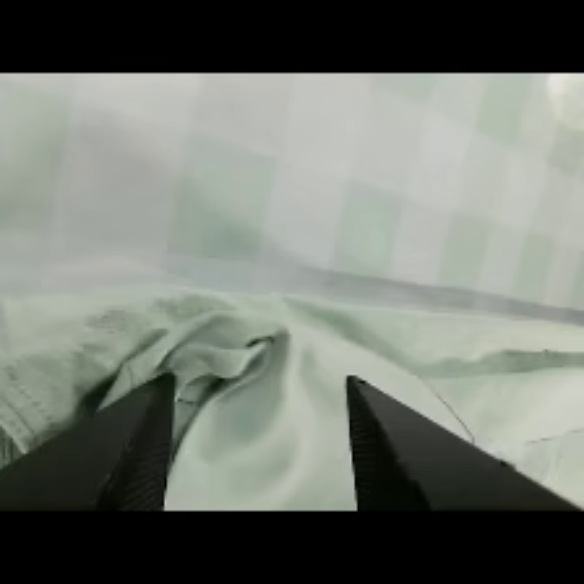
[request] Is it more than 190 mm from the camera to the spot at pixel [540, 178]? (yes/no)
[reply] Yes.
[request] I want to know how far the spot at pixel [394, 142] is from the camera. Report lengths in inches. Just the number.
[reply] 10.9
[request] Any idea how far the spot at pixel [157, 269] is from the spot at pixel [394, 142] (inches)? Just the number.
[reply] 5.0
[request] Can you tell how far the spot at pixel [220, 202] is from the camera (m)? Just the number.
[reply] 0.226
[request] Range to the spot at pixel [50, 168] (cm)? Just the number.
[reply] 18.6
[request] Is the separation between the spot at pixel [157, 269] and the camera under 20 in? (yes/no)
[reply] Yes.
